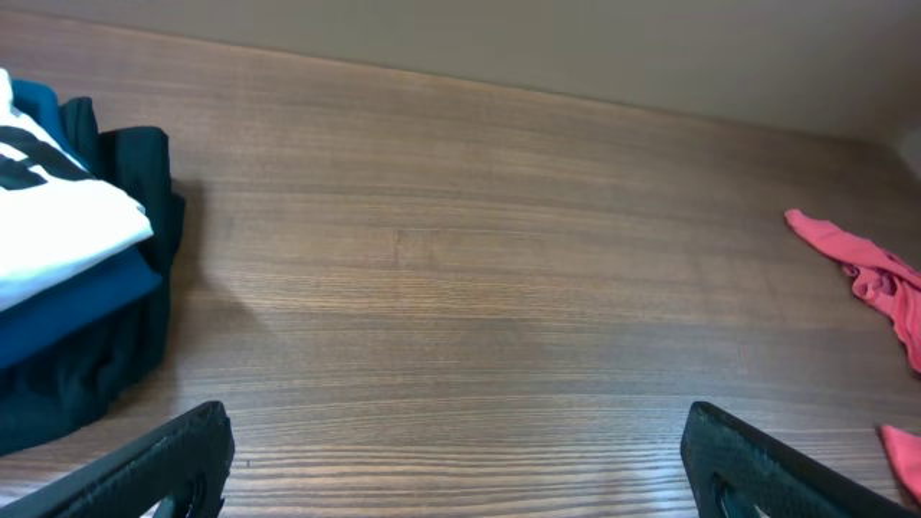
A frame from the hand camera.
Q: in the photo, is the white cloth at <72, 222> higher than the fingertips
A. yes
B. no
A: A
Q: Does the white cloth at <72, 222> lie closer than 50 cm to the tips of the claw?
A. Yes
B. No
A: A
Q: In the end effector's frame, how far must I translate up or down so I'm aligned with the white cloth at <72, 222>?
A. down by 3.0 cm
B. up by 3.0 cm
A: A
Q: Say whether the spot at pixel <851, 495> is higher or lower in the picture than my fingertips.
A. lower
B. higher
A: A
